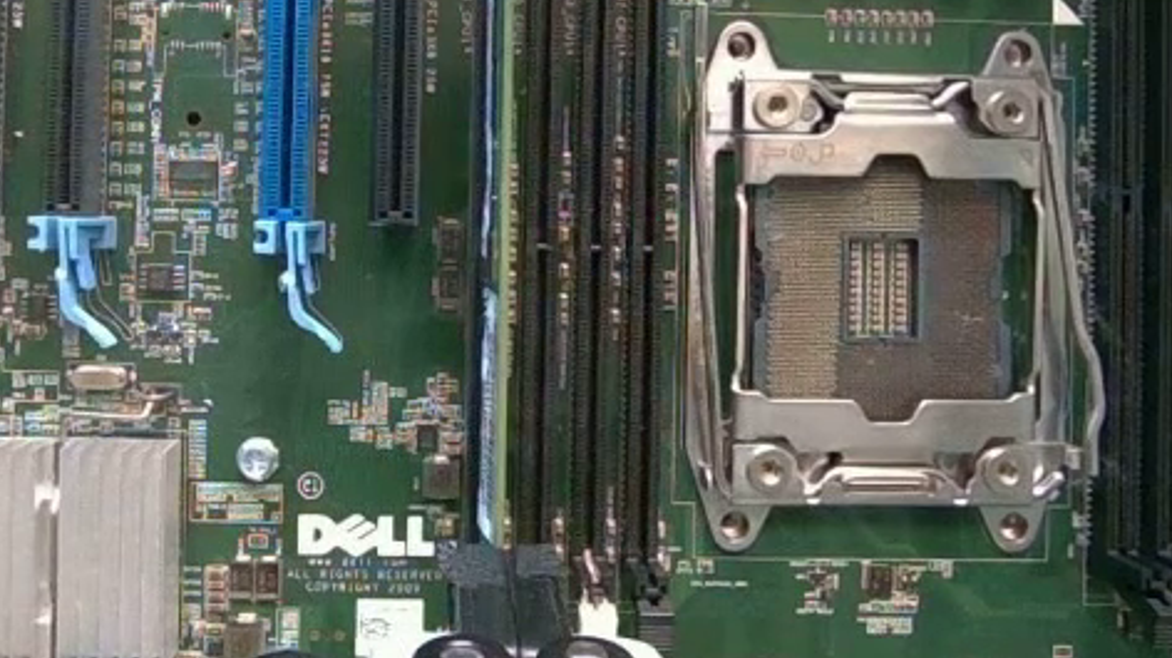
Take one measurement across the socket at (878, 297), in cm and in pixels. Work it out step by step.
True span ≈ 8.3 cm
Edges: (876, 504), (882, 75)
Apparent span = √((882 - 876)² + (504 - 75)²) = 429 px
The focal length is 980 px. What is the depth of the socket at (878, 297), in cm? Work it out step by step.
Distance = focal length × true span / apparent span = 980 × 8.3 / 429 = 19.0 cm
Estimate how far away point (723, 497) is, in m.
0.189
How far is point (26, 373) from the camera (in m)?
0.189
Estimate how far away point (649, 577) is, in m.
0.182
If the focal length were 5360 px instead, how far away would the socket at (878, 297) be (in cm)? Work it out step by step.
Distance = focal length × true span / apparent span = 5360 × 8.3 / 429 = 103.7 cm
